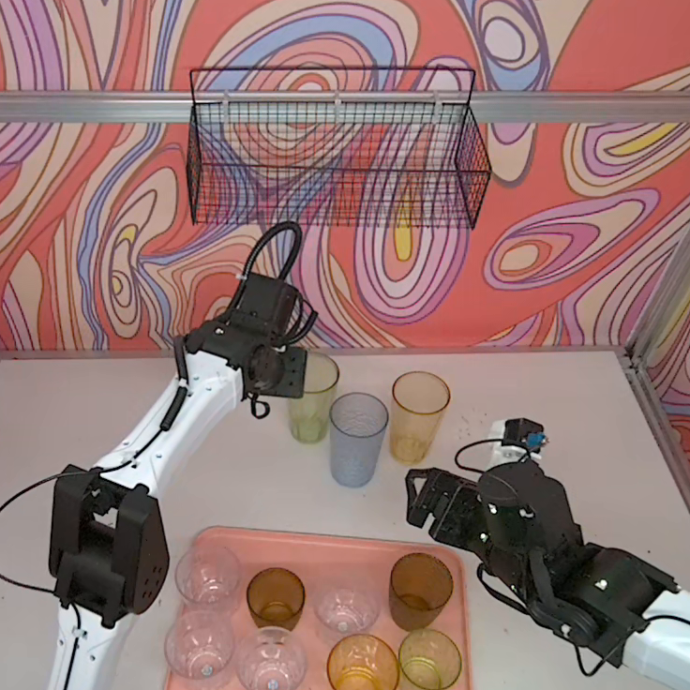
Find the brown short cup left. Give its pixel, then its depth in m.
(276, 592), 0.872 m
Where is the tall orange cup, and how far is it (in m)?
(419, 398), 0.989 m
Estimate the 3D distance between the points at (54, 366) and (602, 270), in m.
0.971
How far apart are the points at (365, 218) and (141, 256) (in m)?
0.365
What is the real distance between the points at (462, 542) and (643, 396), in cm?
70.3
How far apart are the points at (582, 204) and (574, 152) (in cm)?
8.8
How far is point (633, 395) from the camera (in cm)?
119.1
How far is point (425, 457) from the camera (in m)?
1.074
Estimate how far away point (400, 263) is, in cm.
114.0
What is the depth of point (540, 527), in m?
0.561
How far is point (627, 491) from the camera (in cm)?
105.6
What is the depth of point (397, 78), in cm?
91.6
